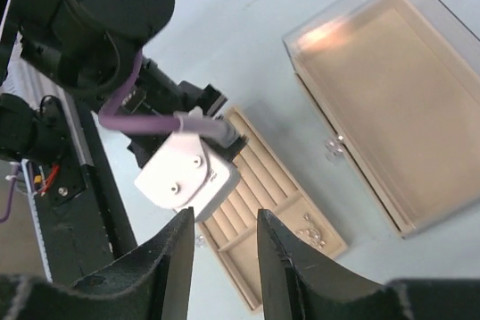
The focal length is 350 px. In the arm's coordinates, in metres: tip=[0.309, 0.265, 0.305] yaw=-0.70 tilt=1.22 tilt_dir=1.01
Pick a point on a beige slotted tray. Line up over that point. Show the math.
Beige slotted tray: at (268, 187)
Where the gripper would land: (314, 258)
Offset right in the image ≈ -0.046 m
Offset up in the image ≈ 0.086 m
Image right, in the arm's axes = (cos(yaw), sin(yaw)) = (cos(-0.70), sin(-0.70)) = (0.765, -0.644)
Image up, in the arm's axes = (-sin(yaw), cos(yaw)) = (0.644, 0.765)
Move = offset right * image right + offset up * image up = -0.046 * (0.765, -0.644) + 0.086 * (0.644, 0.765) = (0.020, 0.095) m
Goal = tip + move = (0.309, 0.265) + (0.020, 0.095) = (0.329, 0.360) m
Distance to move = sqrt(0.020^2 + 0.095^2) = 0.097 m
Lined up to begin with (within 0.02 m)? 0.097 >= 0.02, so no
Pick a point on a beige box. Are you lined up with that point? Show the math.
Beige box: at (411, 92)
Where the gripper would land: (314, 258)
Offset right in the image ≈ 0.121 m
Offset up in the image ≈ 0.164 m
Image right, in the arm's axes = (cos(yaw), sin(yaw)) = (cos(-0.70), sin(-0.70)) = (0.765, -0.644)
Image up, in the arm's axes = (-sin(yaw), cos(yaw)) = (0.644, 0.765)
Move = offset right * image right + offset up * image up = 0.121 * (0.765, -0.644) + 0.164 * (0.644, 0.765) = (0.198, 0.048) m
Goal = tip + move = (0.309, 0.265) + (0.198, 0.048) = (0.507, 0.313) m
Distance to move = sqrt(0.198^2 + 0.048^2) = 0.204 m
Lined up (within 0.02 m)? 0.204 >= 0.02, so no
